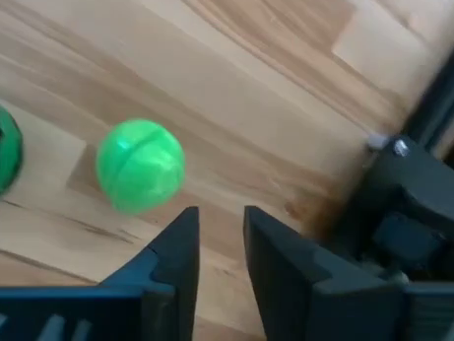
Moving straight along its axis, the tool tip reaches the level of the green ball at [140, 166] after 6 centimetres.
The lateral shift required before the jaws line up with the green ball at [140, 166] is 4 centimetres to the left.
